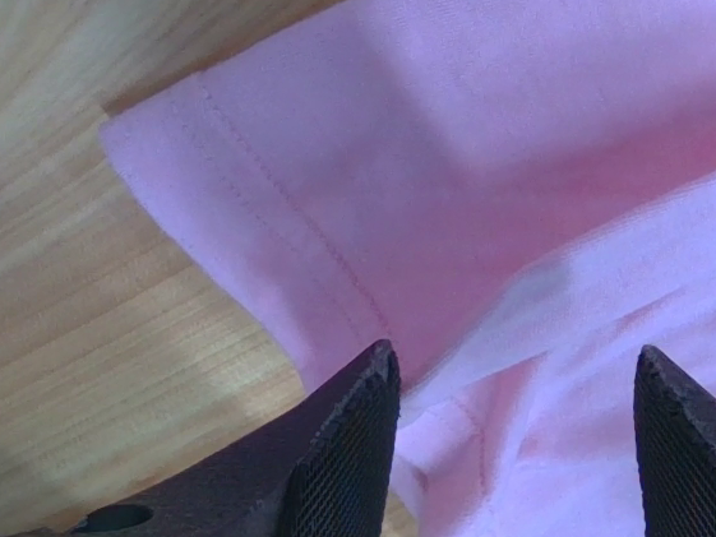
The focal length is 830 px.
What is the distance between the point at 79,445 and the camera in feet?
0.743

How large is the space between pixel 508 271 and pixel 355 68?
0.055 meters

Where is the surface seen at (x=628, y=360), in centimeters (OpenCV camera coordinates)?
(6.6, 2.2, 19.4)

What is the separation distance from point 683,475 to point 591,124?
0.289 ft

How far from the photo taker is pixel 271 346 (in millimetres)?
207

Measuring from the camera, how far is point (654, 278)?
174 millimetres

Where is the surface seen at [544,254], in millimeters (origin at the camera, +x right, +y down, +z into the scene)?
(41, -3, 177)

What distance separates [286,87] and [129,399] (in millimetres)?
95

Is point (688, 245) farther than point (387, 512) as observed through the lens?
No

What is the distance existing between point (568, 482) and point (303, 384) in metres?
0.075

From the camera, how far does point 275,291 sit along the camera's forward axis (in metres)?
0.189

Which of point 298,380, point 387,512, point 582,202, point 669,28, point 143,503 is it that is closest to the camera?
point 143,503

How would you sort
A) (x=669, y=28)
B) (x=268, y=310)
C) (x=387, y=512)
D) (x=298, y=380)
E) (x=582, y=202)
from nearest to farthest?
(x=669, y=28), (x=582, y=202), (x=268, y=310), (x=298, y=380), (x=387, y=512)

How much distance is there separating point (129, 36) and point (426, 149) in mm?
59

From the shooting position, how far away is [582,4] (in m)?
0.151

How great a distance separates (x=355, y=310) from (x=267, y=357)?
30 millimetres

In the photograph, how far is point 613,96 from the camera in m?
0.160

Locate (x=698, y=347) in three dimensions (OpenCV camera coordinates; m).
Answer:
(0.084, 0.020, 0.193)

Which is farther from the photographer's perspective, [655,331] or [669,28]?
[655,331]

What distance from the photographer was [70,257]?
19.3 cm

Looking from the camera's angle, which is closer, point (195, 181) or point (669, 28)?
point (669, 28)

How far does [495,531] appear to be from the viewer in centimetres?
22.3

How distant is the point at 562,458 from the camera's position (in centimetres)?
21.1
